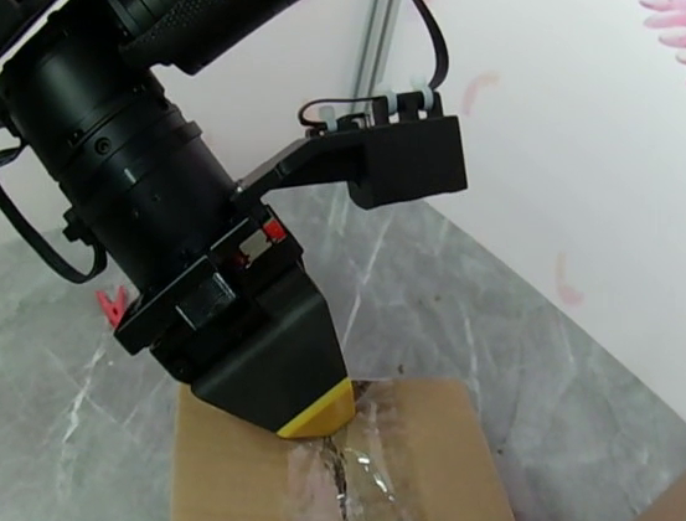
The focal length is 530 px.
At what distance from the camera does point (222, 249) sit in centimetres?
16.1

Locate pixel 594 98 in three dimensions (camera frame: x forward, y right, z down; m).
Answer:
(0.504, 0.272, -0.181)

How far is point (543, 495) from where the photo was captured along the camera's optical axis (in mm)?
372

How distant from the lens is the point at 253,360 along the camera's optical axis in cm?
18.0

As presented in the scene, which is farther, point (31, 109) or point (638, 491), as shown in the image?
point (638, 491)

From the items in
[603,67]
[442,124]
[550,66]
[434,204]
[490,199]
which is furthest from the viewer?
[434,204]

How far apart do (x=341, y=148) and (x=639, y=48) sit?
43.4 centimetres

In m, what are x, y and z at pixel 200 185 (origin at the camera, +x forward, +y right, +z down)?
(0.179, -0.050, -0.027)

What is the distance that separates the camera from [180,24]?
0.146 m

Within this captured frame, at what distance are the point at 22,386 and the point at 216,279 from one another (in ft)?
1.062

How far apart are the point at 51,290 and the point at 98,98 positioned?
0.377m

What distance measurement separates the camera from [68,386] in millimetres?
379

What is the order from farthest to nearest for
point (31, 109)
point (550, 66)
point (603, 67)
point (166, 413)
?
point (550, 66), point (603, 67), point (166, 413), point (31, 109)

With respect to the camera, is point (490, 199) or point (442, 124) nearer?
point (442, 124)

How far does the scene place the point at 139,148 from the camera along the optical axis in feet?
0.545

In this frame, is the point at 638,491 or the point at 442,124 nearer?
the point at 442,124

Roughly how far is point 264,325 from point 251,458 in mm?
53

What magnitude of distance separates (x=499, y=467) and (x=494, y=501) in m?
0.231

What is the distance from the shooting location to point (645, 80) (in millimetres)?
448

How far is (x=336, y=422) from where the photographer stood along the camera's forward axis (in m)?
0.203

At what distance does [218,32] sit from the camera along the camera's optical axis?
15.6cm

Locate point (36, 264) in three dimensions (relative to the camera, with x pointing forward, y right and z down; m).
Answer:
(0.489, -0.329, -0.001)

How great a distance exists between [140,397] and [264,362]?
255mm
